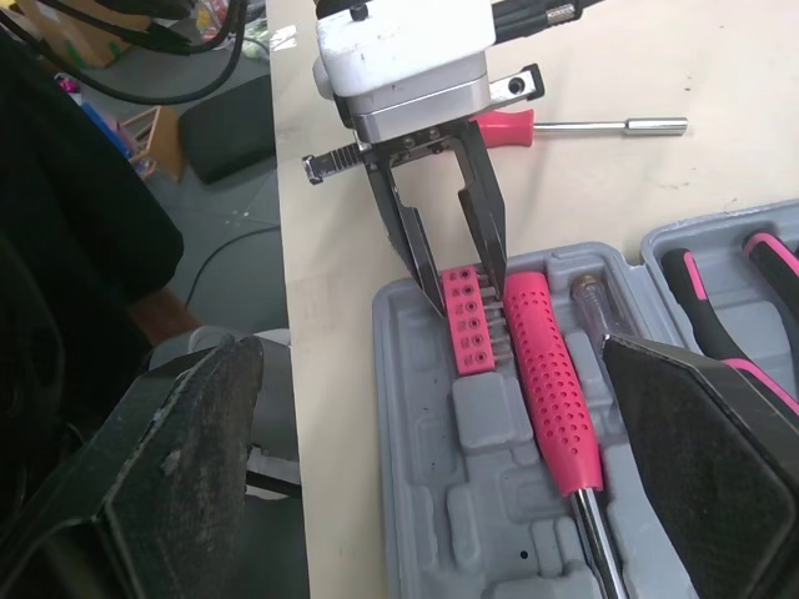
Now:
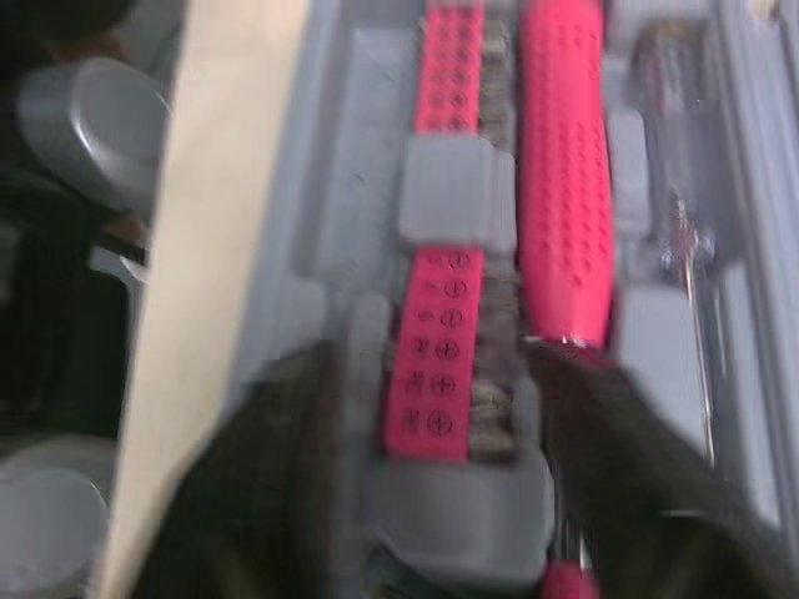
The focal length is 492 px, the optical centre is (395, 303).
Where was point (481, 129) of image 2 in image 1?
[493, 365]
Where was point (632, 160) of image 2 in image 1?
[588, 362]
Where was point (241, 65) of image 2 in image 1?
[328, 345]
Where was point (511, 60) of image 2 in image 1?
[499, 316]
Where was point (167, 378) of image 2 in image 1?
[332, 571]
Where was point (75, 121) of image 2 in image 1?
hidden
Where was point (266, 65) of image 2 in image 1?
[344, 342]
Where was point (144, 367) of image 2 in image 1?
[314, 566]
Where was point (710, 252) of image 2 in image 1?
hidden
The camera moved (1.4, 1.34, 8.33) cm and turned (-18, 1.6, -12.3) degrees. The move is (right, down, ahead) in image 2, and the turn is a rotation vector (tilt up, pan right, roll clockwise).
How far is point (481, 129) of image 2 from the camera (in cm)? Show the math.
In image 1: (493, 365)
Lens distortion: small
Corrected for the turn = (493, 365) rotated by (18, -1.6, 12.3) degrees = (480, 228)
Shift in y = 228 - 129 = 99 px
Pixels from centre = 228 - 303 = -75 px
Depth = (focal length * move down - pixels from centre * move ahead) / shift = (492 * 1.34 - (-75) * 8.33) / 99 = (659.28 - (-624.75)) / 99 = 1284.03 / 99 = 13.0 cm
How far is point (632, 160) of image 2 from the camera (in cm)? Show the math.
In image 1: (588, 362)
Lens distortion: small
Corrected for the turn = (588, 362) rotated by (18, -1.6, 12.3) degrees = (572, 246)
Shift in y = 246 - 160 = 86 px
Pixels from centre = 246 - 303 = -57 px
Depth = (focal length * move down - pixels from centre * move ahead) / shift = (492 * 1.34 - (-57) * 8.33) / 86 = (659.28 - (-474.81)) / 86 = 1134.09 / 86 = 13.2 cm
